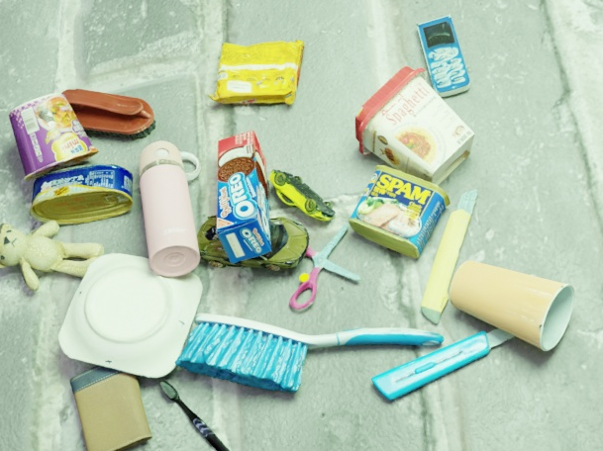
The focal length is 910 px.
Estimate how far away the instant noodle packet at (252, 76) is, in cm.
129.7
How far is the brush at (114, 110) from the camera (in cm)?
132.4
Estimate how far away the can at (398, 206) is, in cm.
113.7
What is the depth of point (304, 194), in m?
1.18
